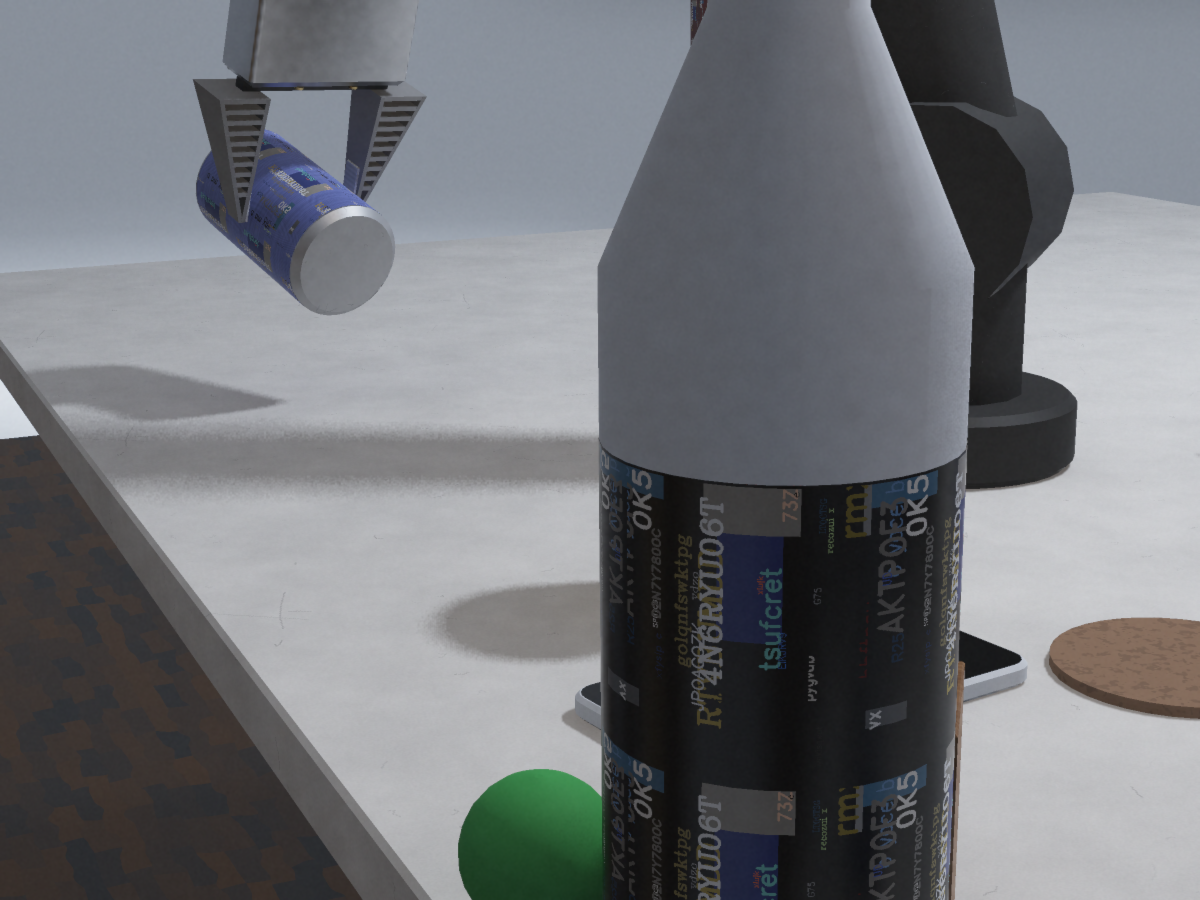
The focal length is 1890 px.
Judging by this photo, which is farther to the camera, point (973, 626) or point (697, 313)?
point (973, 626)

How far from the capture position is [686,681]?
373 mm

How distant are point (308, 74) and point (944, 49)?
346 mm

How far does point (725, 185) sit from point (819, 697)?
10.1 centimetres

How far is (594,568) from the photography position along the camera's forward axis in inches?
30.93

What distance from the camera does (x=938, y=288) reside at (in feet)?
1.17

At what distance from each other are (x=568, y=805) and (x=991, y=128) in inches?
18.94

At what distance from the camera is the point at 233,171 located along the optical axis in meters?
1.02

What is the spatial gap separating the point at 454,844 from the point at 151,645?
284.3 cm

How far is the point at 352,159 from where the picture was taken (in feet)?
3.56

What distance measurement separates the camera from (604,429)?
383mm

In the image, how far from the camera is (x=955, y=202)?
34.18 inches

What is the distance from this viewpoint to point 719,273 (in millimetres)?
351

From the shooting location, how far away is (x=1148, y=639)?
688 mm

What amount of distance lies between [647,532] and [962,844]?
0.22 meters

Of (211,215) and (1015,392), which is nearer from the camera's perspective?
(1015,392)

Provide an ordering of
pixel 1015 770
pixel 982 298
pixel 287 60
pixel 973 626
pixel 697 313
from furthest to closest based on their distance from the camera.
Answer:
pixel 287 60, pixel 982 298, pixel 973 626, pixel 1015 770, pixel 697 313

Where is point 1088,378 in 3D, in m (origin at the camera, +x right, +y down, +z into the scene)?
(0.292, -0.043, 1.126)

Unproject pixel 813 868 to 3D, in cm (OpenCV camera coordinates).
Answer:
(4.3, 8.3, 37.6)

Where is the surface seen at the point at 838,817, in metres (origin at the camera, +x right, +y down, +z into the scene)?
(0.047, 0.073, 0.374)

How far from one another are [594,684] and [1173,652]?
8.28 inches

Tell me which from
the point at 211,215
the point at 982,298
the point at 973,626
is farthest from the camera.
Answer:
the point at 211,215

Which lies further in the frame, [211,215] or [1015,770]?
[211,215]
